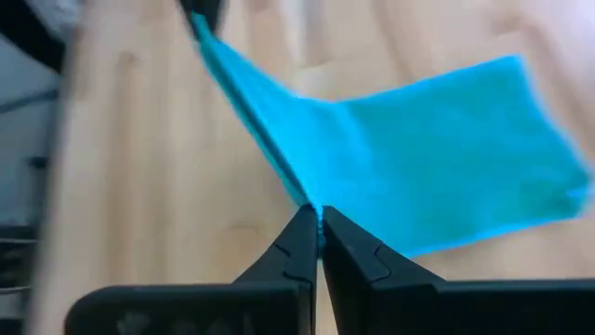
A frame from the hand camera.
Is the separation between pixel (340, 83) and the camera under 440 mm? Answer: Yes
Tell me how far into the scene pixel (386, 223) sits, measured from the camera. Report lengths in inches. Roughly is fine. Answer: Roughly 9 in
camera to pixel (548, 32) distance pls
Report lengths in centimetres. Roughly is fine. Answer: Roughly 25 cm
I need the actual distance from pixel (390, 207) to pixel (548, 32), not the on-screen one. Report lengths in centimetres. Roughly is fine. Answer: Roughly 20 cm
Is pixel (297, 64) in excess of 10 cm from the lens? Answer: Yes
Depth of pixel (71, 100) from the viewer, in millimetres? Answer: Roughly 353 mm
